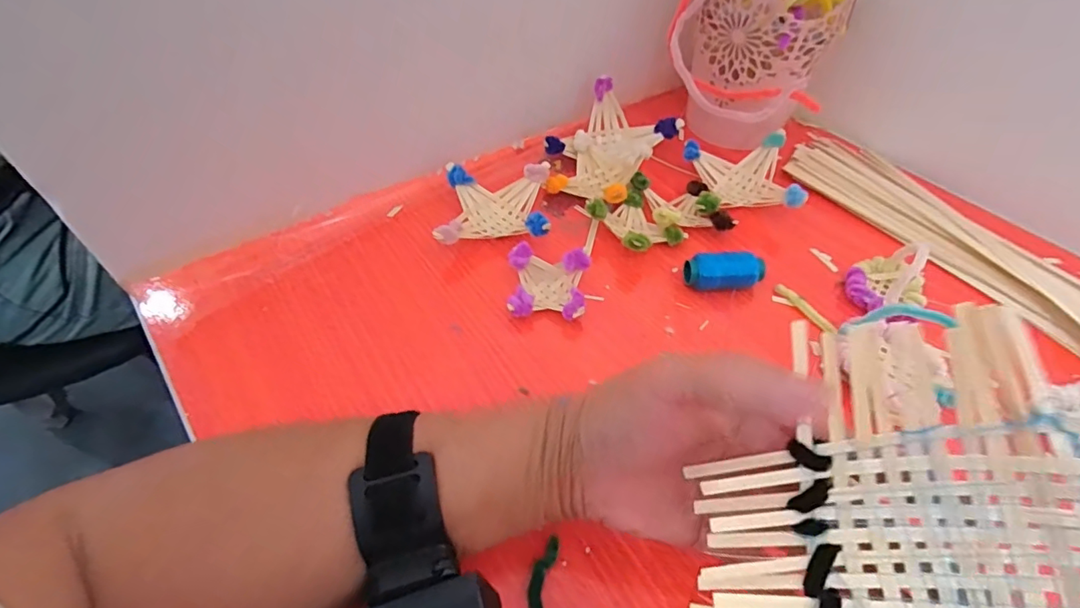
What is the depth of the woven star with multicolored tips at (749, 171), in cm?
44.3
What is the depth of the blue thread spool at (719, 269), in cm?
38.1
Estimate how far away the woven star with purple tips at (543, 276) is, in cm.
37.0
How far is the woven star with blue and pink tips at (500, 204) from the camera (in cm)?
41.8
